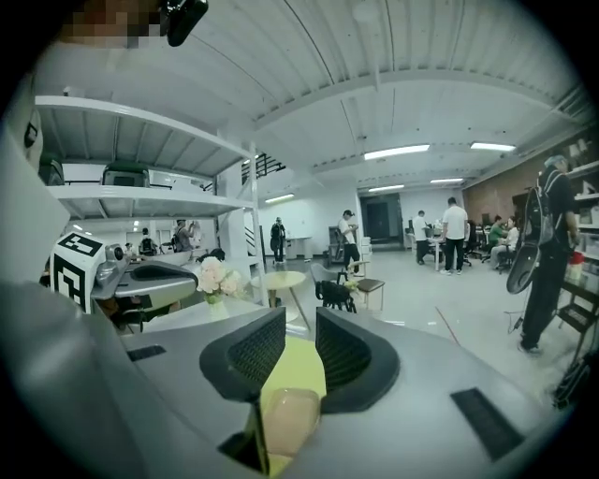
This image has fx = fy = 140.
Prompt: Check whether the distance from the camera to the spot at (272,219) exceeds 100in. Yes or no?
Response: Yes.

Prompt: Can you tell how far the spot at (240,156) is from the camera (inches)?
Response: Roughly 40.6in.

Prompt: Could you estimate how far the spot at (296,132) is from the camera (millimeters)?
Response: Roughly 2084mm.

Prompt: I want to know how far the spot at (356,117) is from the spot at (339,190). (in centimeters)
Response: Roughly 279.7cm.

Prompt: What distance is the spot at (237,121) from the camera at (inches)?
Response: Roughly 55.1in.

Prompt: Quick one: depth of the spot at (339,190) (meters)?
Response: Roughly 4.457m.

